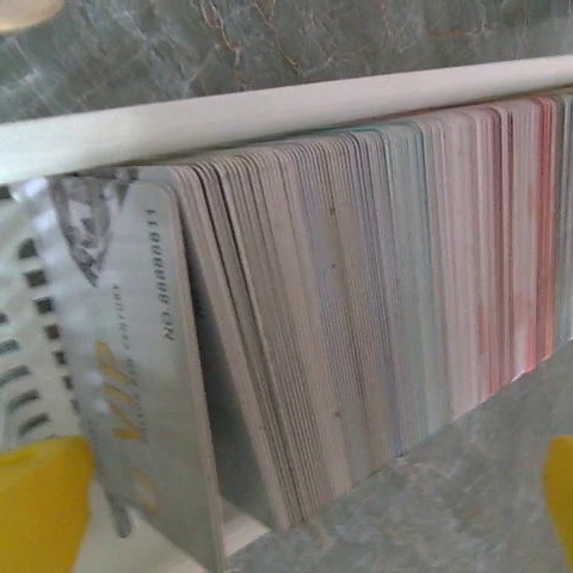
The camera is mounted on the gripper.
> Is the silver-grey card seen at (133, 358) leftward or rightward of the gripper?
left
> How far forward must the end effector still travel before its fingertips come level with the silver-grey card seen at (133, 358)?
0.3 inches
